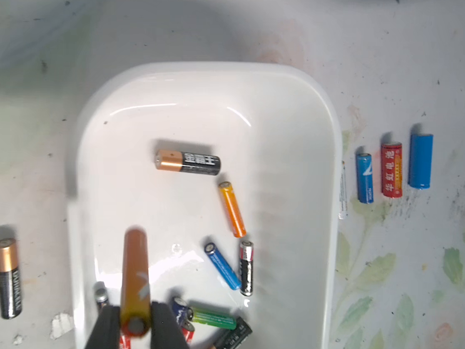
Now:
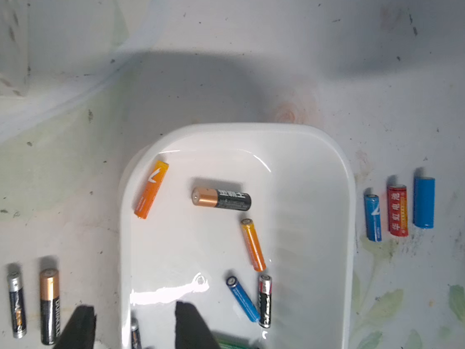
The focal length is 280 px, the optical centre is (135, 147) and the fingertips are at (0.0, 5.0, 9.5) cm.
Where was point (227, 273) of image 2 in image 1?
[205, 239]
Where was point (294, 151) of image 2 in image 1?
[275, 99]
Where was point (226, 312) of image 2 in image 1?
[204, 281]
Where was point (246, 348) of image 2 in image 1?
[227, 317]
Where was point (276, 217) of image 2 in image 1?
[257, 178]
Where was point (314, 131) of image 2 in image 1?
[295, 72]
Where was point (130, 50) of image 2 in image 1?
out of view
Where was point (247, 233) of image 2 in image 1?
[225, 196]
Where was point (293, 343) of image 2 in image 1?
[276, 311]
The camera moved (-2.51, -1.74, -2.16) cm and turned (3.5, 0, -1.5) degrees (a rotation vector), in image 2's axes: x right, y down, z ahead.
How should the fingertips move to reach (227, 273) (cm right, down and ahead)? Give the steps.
Same point in image 1: (205, 239)
Lens distortion: small
With the camera's turn undone = (205, 239) rotated by (-3.5, 0, 1.5) degrees = (204, 260)
Disparity in x = 204 - 227 = -23 px
Pixels from centre = 204 - 135 = 69 px
Depth = (focal length * move right - pixels from centre * move ahead) / disparity = (280 * (-2.51) - 69 * (-2.16)) / (-23) = (-702.8 - (-149.04)) / (-23) = -553.76 / (-23) = 24.1 cm
Right of the camera: about 8.0 cm
Down from the camera: about 10.1 cm
Offset = (right, down, depth) - fingertips = (8.0, 10.1, 24.1) - (0.0, 5.0, 9.5) = (8.0, 5.1, 14.6) cm
If I closed now, would that point be between the fingertips? no
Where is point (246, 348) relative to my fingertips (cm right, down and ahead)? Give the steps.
Same point in image 1: (227, 317)
Lens distortion: small
With the camera's turn undone = (227, 317) rotated by (-3.5, 0, 1.5) degrees = (226, 344)
Disparity in x = 226 - 246 = -20 px
Pixels from centre = 226 - 135 = 91 px
Depth = (focal length * move right - pixels from centre * move ahead) / disparity = (280 * (-2.51) - 91 * (-2.16)) / (-20) = (-702.8 - (-196.56)) / (-20) = -506.24 / (-20) = 25.3 cm
Right of the camera: about 10.1 cm
Down from the camera: about 16.9 cm
Offset = (right, down, depth) - fingertips = (10.1, 16.9, 25.3) - (0.0, 5.0, 9.5) = (10.1, 11.9, 15.8) cm
If I closed now, would that point be between the fingertips? no
